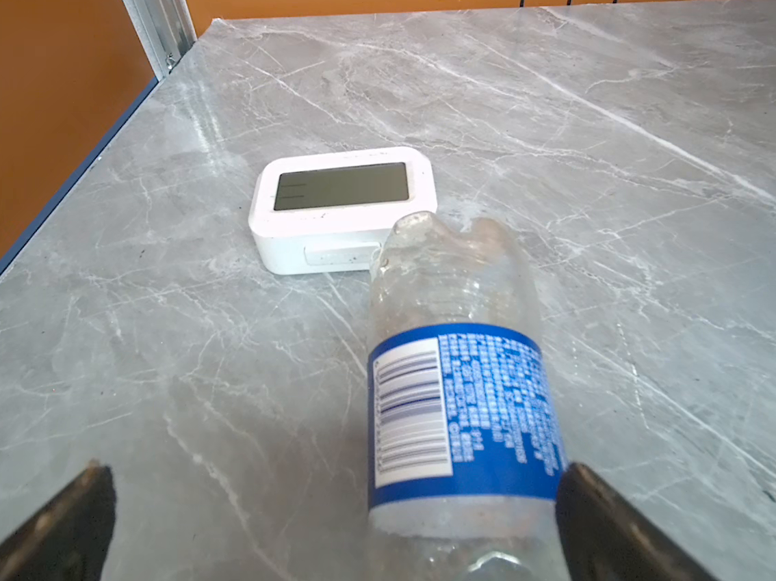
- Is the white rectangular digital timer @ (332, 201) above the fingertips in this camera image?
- yes
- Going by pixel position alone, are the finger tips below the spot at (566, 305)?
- yes
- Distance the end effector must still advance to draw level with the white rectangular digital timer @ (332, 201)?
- roughly 13.9 cm
